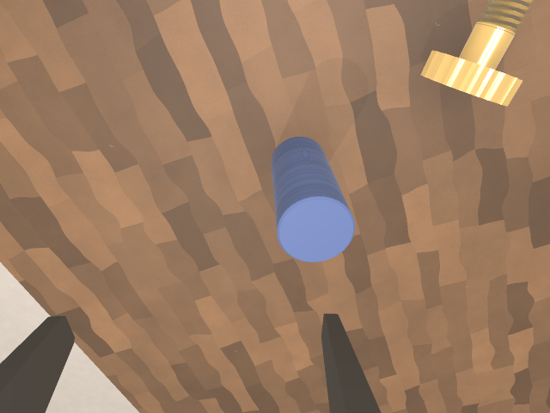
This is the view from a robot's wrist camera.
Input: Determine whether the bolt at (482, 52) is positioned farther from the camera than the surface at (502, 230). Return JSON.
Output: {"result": false}
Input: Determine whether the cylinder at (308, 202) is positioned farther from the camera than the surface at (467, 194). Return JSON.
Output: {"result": false}
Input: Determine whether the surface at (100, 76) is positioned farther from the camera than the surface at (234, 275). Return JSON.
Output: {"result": false}
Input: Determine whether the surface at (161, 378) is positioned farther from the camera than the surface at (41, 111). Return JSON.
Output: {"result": true}
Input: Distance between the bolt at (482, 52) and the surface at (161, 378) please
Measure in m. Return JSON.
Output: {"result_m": 0.358}
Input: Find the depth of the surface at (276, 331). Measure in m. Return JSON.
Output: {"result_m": 0.319}
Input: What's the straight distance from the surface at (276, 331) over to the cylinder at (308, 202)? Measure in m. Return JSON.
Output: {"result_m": 0.195}
